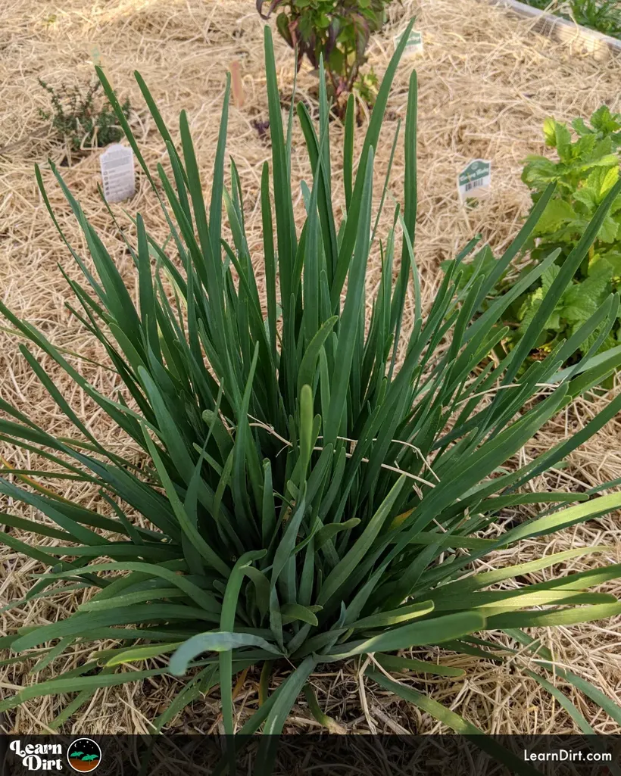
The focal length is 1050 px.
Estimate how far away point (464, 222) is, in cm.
150.0
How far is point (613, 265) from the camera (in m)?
1.25
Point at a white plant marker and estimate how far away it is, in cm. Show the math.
Location: (118, 173)
Endpoints: (117, 143), (119, 201)
Size in the image = sqrt((119 - 117)^2 + (201 - 143)^2) = 58 px
True size: about 8.5 cm
Depth = focal length * true size / size in the image = 1050 * 8.5 / 58 = 153.9 cm
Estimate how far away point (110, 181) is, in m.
1.53
